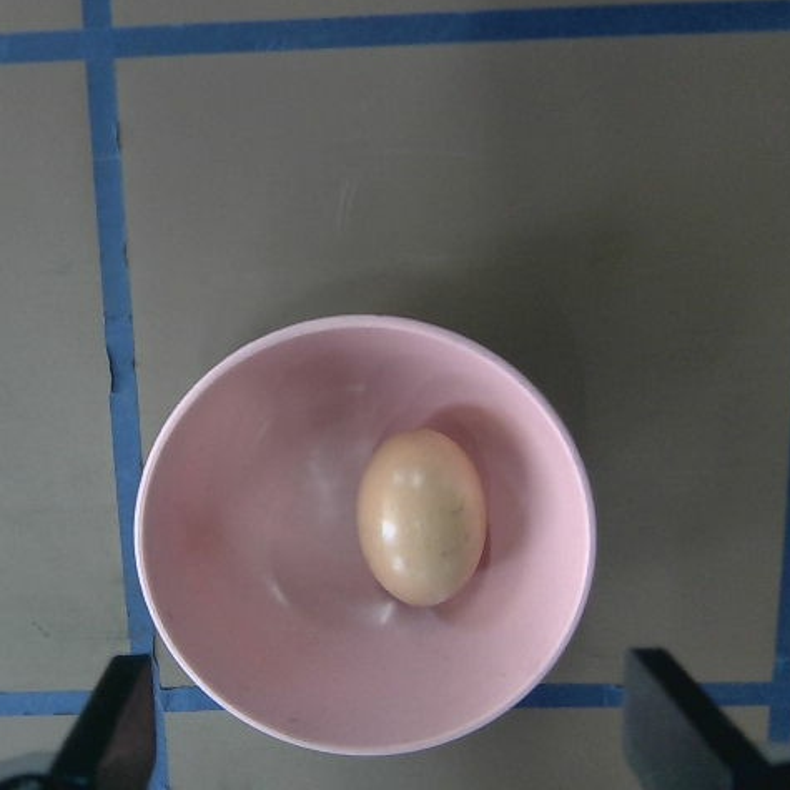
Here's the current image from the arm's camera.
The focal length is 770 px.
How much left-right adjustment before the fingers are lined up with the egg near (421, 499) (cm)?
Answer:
right: 1.9
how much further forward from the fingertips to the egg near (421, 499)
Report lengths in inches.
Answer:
3.4
